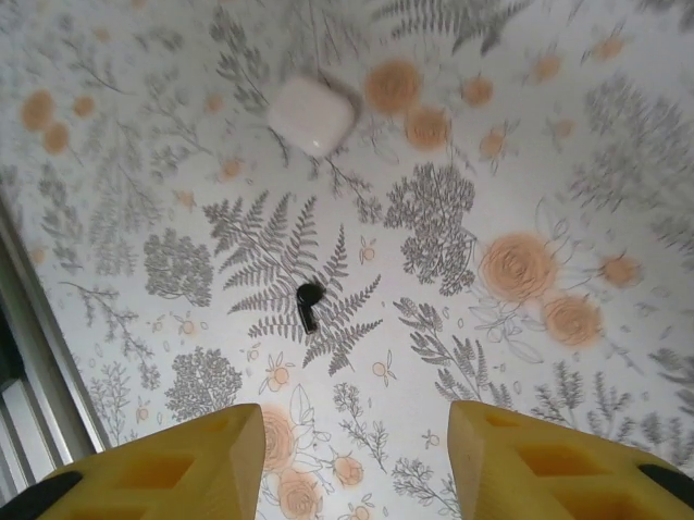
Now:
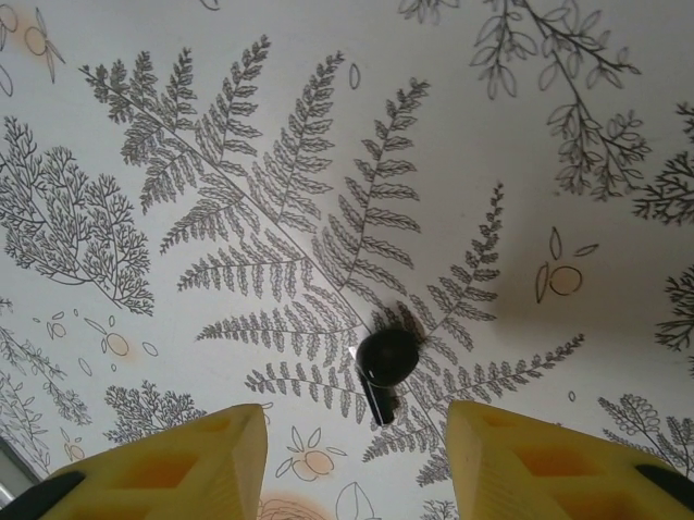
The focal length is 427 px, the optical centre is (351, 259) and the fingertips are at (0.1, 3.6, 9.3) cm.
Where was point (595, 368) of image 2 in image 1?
[387, 288]
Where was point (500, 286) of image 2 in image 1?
[348, 260]
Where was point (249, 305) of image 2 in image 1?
[253, 290]
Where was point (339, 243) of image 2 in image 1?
[290, 255]
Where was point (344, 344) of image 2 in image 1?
[292, 300]
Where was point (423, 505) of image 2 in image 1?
[333, 389]
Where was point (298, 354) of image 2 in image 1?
[273, 310]
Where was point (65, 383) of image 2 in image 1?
[152, 360]
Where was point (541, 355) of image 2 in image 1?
[367, 287]
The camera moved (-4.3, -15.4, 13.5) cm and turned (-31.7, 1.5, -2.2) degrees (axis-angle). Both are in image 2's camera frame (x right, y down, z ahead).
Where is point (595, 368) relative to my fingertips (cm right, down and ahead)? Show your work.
In image 1: (387, 288)
Lens distortion: small
Corrected for the turn = (387, 288) rotated by (31.7, -1.5, 2.2) degrees = (383, 35)
Disparity in y = 35 - 368 = -333 px
Pixels from centre = 35 - 259 = -224 px
Depth = (focal length * move down - pixels from centre * move ahead) / disparity = (427 * (-15.4) - (-224) * 13.5) / (-333) = (-6575.8 - (-3024)) / (-333) = -3551.8 / (-333) = 10.7 cm
Right of the camera = (x - centre x) * depth / focal length = (595 - 351) * 10.7 / 427 = 6.1 cm
Down from the camera = (y - centre y) * depth / focal length = (368 - 259) * 10.7 / 427 = 2.7 cm
From the fingertips = (right, down, depth) - fingertips = (6.1, 2.7, 10.7) - (0.1, 3.6, 9.3) = (6.0, -0.9, 1.4) cm
Between the fingers? no
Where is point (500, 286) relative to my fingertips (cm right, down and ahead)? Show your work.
In image 1: (348, 260)
Lens distortion: small
Corrected for the turn = (348, 260) rotated by (31.7, -1.5, 2.2) degrees = (340, -4)
Disparity in y = -4 - 286 = -290 px
Pixels from centre = -4 - 259 = -263 px
Depth = (focal length * move down - pixels from centre * move ahead) / disparity = (427 * (-15.4) - (-263) * 13.5) / (-290) = (-6575.8 - (-3550.5)) / (-290) = -3025.3 / (-290) = 10.4 cm
Right of the camera = (x - centre x) * depth / focal length = (500 - 351) * 10.4 / 427 = 3.6 cm
Down from the camera = (y - centre y) * depth / focal length = (286 - 259) * 10.4 / 427 = 0.7 cm
From the fingertips = (right, down, depth) - fingertips = (3.6, 0.7, 10.4) - (0.1, 3.6, 9.3) = (3.5, -2.9, 1.1) cm
Between the fingers? no
